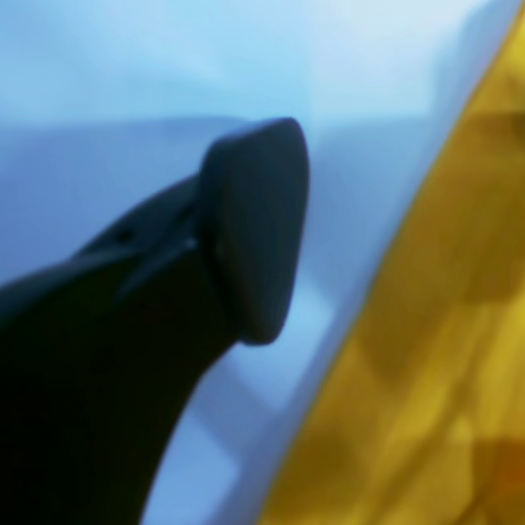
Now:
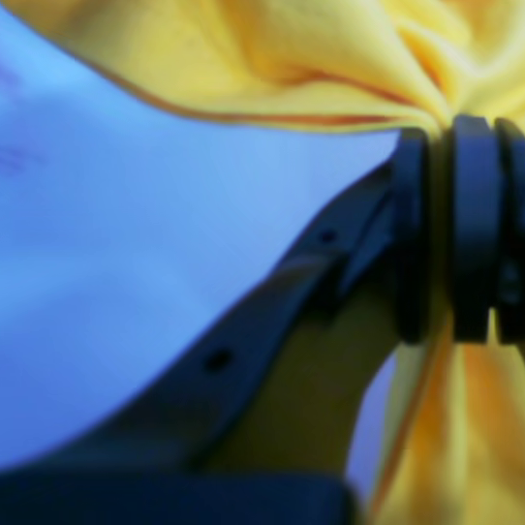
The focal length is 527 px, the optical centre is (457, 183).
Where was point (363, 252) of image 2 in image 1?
on the gripper
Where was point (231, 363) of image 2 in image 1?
on the gripper
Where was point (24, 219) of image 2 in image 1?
out of view
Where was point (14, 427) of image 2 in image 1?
out of view
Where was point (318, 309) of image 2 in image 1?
on the gripper
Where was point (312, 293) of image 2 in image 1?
on the gripper
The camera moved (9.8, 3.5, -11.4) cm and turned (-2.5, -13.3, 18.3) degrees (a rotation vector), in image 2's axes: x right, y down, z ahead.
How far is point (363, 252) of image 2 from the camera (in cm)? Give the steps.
In image 1: it moves with the camera, so can't triangulate
Depth by eye ≈ 8.4 cm
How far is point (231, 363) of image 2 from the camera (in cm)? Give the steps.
In image 1: it moves with the camera, so can't triangulate
Depth by eye ≈ 6.1 cm
